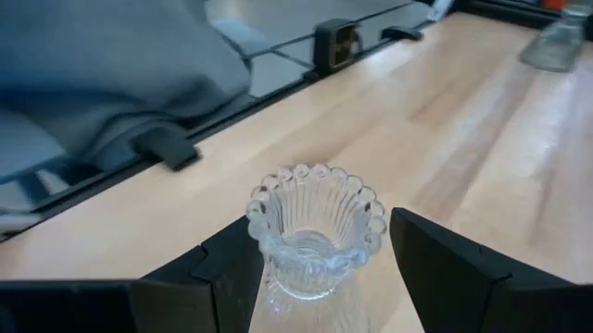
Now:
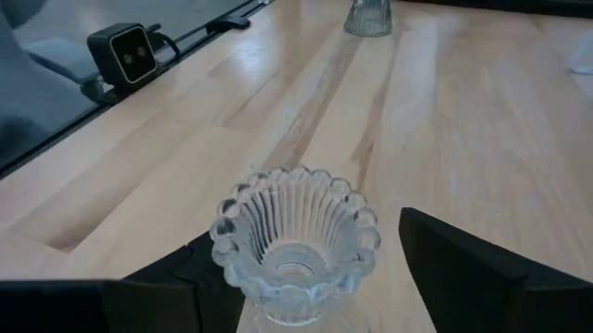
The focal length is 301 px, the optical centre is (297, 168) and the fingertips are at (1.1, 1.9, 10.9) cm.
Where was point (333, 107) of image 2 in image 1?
[511, 128]
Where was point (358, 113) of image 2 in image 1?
[537, 139]
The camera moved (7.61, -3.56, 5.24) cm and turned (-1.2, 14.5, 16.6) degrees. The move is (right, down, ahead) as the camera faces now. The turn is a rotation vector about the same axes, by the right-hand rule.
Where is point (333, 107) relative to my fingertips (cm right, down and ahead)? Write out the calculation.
Same point in image 1: (511, 128)
Lens distortion: small
Corrected for the turn = (511, 128) rotated by (1.2, -14.5, -16.6) degrees = (396, 85)
Disparity in x = 396 - 333 = 63 px
Pixels from centre = 396 - 297 = 99 px
Depth = (focal length * move right - pixels from centre * move ahead) / disparity = (301 * 7.61 - 99 * 5.24) / 63 = (2290.61 - 518.76) / 63 = 1771.85 / 63 = 28.1 cm
Right of the camera = (x - centre x) * depth / focal length = (333 - 297) * 28.1 / 301 = 3.4 cm
Down from the camera = (y - centre y) * depth / focal length = (107 - 168) * 28.1 / 301 = -5.7 cm
From the fingertips = (right, down, depth) - fingertips = (3.4, -5.7, 28.1) - (1.1, 1.9, 10.9) = (2.3, -7.6, 17.2) cm
Would closing now pinch that exact spot? no
